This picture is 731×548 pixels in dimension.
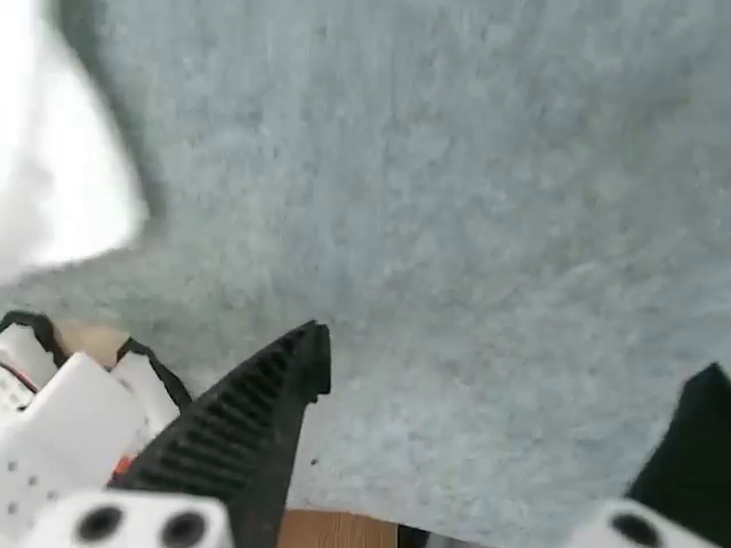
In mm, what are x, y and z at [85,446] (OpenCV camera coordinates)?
(-112, 73, 213)

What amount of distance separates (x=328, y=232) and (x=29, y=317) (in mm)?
148

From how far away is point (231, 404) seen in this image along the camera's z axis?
100 millimetres

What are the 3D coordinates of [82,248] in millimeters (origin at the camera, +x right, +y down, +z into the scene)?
(-116, -8, 219)

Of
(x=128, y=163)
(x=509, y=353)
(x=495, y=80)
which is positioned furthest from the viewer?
(x=509, y=353)

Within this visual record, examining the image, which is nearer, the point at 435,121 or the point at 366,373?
the point at 435,121

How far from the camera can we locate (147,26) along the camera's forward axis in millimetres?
174

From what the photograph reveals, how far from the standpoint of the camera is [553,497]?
26.4 centimetres

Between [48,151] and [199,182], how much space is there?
0.06 meters

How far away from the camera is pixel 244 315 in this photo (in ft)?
0.75

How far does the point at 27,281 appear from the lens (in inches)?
9.08

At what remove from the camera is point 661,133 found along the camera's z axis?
175 millimetres

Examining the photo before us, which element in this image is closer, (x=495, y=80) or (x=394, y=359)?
(x=495, y=80)

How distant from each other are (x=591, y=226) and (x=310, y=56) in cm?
11.8

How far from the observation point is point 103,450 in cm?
21.8

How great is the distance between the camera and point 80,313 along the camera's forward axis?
23.7cm

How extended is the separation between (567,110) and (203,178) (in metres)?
0.13

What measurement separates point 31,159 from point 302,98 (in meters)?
0.11

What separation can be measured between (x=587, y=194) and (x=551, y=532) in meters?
0.19

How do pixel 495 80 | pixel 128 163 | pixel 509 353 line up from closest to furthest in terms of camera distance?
pixel 495 80
pixel 128 163
pixel 509 353

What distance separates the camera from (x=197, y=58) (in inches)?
7.01

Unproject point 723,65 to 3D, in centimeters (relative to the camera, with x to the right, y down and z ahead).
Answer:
(11.5, -6.4, 16.4)
